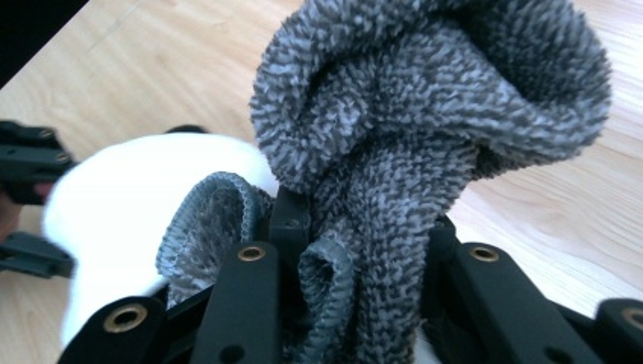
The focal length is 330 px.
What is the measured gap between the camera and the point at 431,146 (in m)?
0.070

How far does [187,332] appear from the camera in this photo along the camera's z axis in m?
0.066

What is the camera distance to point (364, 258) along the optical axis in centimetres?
7.6

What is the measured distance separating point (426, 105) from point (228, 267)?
0.172 feet

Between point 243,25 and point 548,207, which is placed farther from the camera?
point 243,25

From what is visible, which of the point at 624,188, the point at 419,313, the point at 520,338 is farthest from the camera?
the point at 624,188

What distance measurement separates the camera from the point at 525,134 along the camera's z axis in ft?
0.204

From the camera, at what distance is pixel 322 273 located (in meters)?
0.079

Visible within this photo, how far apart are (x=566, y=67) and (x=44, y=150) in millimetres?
250

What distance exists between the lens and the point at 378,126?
0.073 m

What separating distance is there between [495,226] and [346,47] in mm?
162

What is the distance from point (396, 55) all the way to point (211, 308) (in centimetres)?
6.0

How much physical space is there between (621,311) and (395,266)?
41 mm

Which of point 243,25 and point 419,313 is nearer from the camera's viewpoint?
point 419,313

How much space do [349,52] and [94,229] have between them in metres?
0.147

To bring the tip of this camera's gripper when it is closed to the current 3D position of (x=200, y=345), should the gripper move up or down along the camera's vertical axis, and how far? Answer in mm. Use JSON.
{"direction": "down", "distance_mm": 17}

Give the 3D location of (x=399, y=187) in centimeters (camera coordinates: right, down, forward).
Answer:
(1.8, 0.1, 7.4)

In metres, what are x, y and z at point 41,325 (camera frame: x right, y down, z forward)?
(-0.213, 0.109, 0.250)

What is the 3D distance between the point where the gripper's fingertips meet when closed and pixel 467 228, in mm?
111

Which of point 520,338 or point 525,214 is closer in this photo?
point 520,338

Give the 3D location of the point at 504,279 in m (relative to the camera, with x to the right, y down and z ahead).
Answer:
(0.037, 0.020, 0.066)

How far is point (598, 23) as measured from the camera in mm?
209

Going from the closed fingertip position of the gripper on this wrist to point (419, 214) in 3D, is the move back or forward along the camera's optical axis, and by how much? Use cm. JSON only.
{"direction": "back", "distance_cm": 4.0}

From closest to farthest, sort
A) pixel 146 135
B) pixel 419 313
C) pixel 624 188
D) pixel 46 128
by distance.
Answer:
1. pixel 419 313
2. pixel 624 188
3. pixel 46 128
4. pixel 146 135

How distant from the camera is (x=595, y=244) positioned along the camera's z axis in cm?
17.1

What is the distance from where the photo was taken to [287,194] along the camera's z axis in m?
0.085

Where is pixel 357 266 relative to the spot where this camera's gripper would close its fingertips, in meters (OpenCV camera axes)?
(0.000, 0.011, -0.035)
